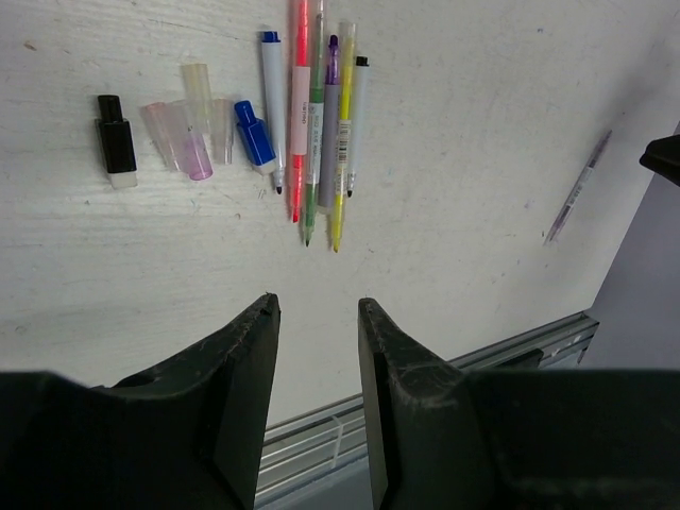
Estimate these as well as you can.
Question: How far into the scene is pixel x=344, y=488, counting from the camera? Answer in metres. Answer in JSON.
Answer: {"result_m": 0.477}

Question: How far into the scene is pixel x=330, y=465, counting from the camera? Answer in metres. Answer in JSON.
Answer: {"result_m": 0.440}

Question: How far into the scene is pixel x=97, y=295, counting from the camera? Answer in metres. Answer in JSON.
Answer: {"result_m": 0.222}

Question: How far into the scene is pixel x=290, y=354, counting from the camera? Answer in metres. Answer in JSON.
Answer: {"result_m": 0.329}

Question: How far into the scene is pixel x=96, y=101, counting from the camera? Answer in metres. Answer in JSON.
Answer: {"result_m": 0.185}

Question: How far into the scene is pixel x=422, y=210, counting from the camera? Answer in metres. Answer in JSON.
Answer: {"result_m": 0.346}

